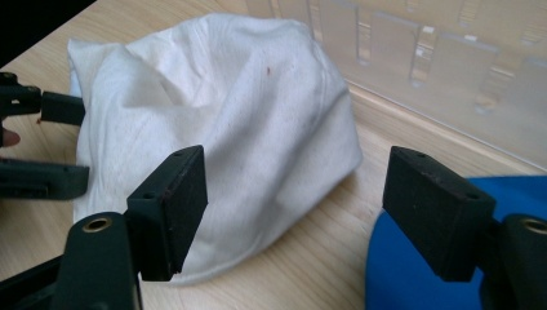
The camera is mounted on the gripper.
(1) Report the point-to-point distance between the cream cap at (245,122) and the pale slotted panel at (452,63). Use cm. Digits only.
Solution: 11.6
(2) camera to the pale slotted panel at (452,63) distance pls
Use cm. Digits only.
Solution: 15.0
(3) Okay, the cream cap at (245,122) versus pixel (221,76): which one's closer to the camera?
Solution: cream cap at (245,122)
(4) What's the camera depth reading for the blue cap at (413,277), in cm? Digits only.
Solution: 15.3
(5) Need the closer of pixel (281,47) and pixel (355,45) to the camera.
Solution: pixel (281,47)
